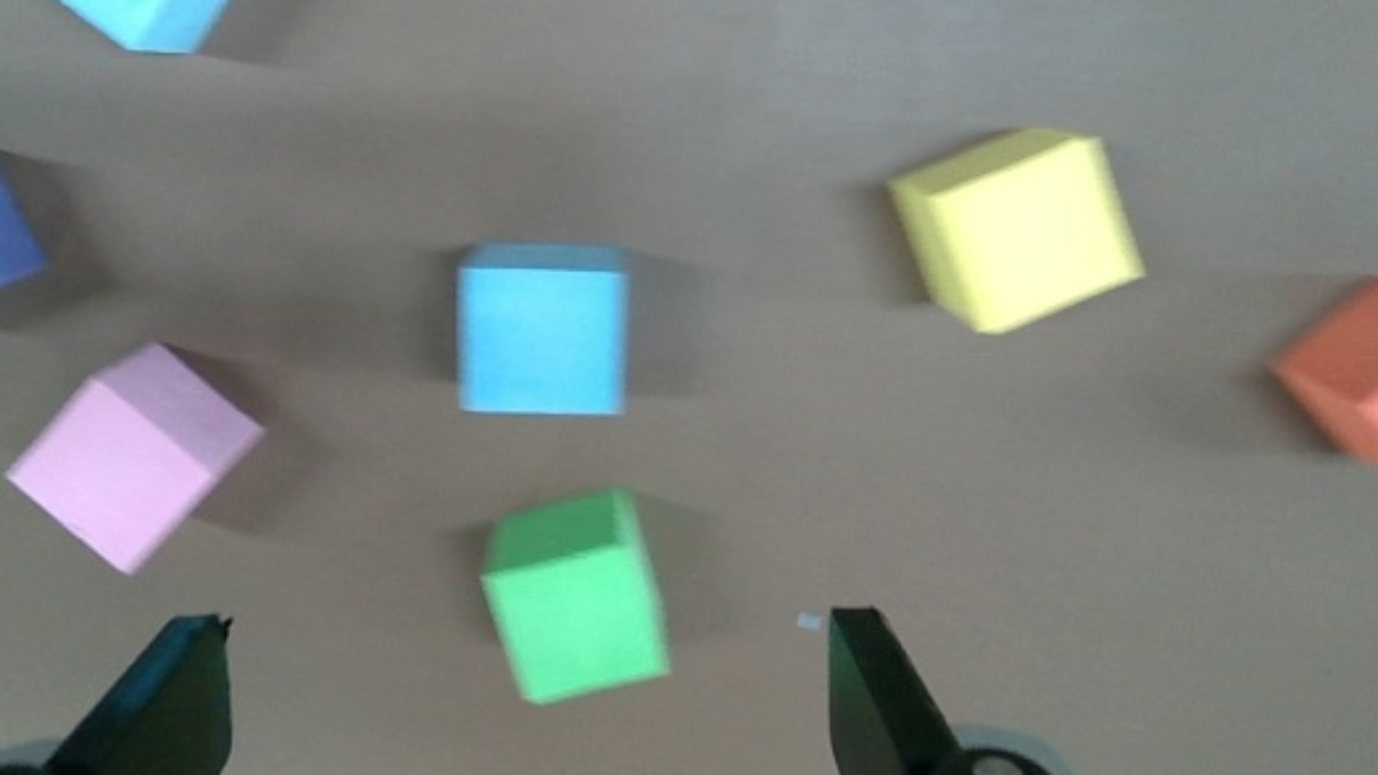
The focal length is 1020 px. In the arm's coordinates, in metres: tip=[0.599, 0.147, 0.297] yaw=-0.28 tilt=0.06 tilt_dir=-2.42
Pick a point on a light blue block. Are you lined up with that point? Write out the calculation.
Light blue block: at (541, 333)
Spot straight below the gripper: (583, 307)
Offset right in the image: about -0.017 m
Offset up in the image: about -0.011 m
Image right, in the arm's axes = (cos(yaw), sin(yaw)) = (cos(-0.28), sin(-0.28)) = (0.961, -0.276)
Image up, in the arm's axes = (-sin(yaw), cos(yaw)) = (0.276, 0.961)
Move = offset right * image right + offset up * image up = -0.017 * (0.961, -0.276) + (-0.011) * (0.276, 0.961) = (-0.019, -0.006) m
Goal = tip + move = (0.599, 0.147) + (-0.019, -0.006) = (0.580, 0.141) m
Length of the move = sqrt((-0.019)^2 + (-0.006)^2) = 0.01992 m
Lined up (within 0.02 m)? 0.01992 < 0.02, so yes
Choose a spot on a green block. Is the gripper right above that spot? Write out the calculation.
Green block: at (578, 594)
Spot straight below the gripper: (583, 307)
Offset right in the image: about -0.003 m
Offset up in the image: about -0.123 m
Image right, in the arm's axes = (cos(yaw), sin(yaw)) = (cos(-0.28), sin(-0.28)) = (0.961, -0.276)
Image up, in the arm's axes = (-sin(yaw), cos(yaw)) = (0.276, 0.961)
Move = offset right * image right + offset up * image up = -0.003 * (0.961, -0.276) + (-0.123) * (0.276, 0.961) = (-0.037, -0.117) m
Goal = tip + move = (0.599, 0.147) + (-0.037, -0.117) = (0.562, 0.030) m
Length of the move = sqrt((-0.037)^2 + (-0.117)^2) = 0.123 m
Lined up (within 0.02 m)? 0.123 >= 0.02, so no
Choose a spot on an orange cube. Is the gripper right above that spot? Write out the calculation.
Orange cube: at (1371, 378)
Spot straight below the gripper: (583, 307)
Offset right in the image: about 0.326 m
Offset up in the image: about -0.036 m
Image right, in the arm's axes = (cos(yaw), sin(yaw)) = (cos(-0.28), sin(-0.28)) = (0.961, -0.276)
Image up, in the arm's axes = (-sin(yaw), cos(yaw)) = (0.276, 0.961)
Move = offset right * image right + offset up * image up = 0.326 * (0.961, -0.276) + (-0.036) * (0.276, 0.961) = (0.303, -0.125) m
Goal = tip + move = (0.599, 0.147) + (0.303, -0.125) = (0.902, 0.022) m
Length of the move = sqrt(0.303^2 + (-0.125)^2) = 0.328 m
Lined up (within 0.02 m)? 0.328 >= 0.02, so no
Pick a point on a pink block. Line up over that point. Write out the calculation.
Pink block: at (135, 454)
Spot straight below the gripper: (583, 307)
Offset right in the image: about -0.183 m
Offset up in the image: about -0.060 m
Image right, in the arm's axes = (cos(yaw), sin(yaw)) = (cos(-0.28), sin(-0.28)) = (0.961, -0.276)
Image up, in the arm's axes = (-sin(yaw), cos(yaw)) = (0.276, 0.961)
Move = offset right * image right + offset up * image up = -0.183 * (0.961, -0.276) + (-0.060) * (0.276, 0.961) = (-0.192, -0.007) m
Goal = tip + move = (0.599, 0.147) + (-0.192, -0.007) = (0.407, 0.140) m
Length of the move = sqrt((-0.192)^2 + (-0.007)^2) = 0.192 m
Lined up to begin with (within 0.02 m)? 0.192 >= 0.02, so no
